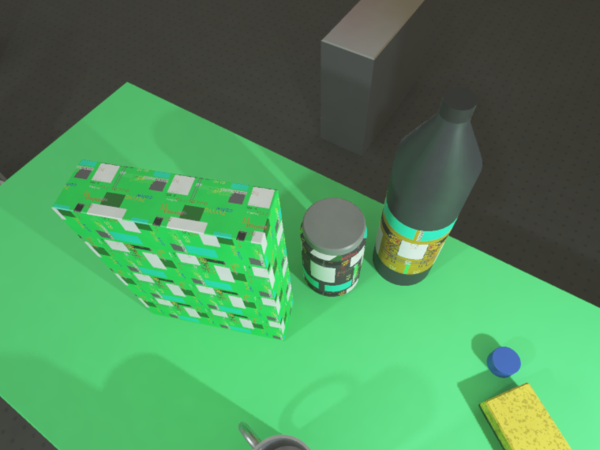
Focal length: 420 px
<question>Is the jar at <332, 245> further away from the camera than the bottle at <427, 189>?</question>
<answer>yes</answer>
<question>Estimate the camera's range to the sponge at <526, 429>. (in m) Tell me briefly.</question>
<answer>The sponge at <526, 429> sits about 0.487 metres away.</answer>
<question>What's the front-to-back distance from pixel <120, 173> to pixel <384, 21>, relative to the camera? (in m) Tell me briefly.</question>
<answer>Something like 1.045 metres.</answer>
